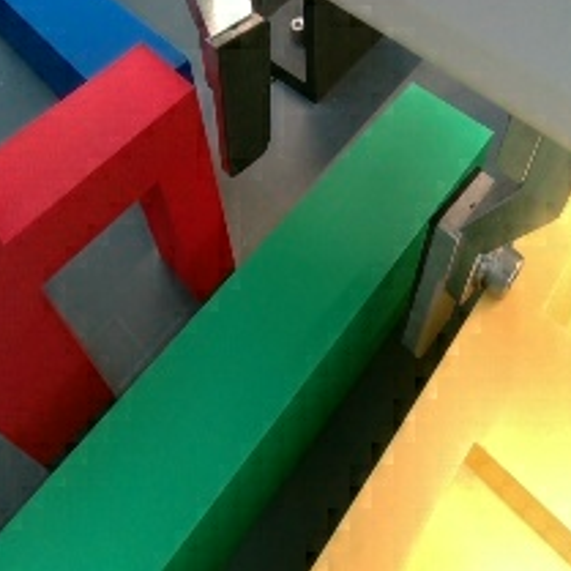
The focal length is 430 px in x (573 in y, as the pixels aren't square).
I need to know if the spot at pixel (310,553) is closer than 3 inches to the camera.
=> nope
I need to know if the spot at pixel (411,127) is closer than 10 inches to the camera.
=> yep
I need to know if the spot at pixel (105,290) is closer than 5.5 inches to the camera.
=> nope
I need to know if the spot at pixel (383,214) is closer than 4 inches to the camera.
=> nope
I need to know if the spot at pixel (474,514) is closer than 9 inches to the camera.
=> yep
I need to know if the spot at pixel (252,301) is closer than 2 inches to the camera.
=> nope
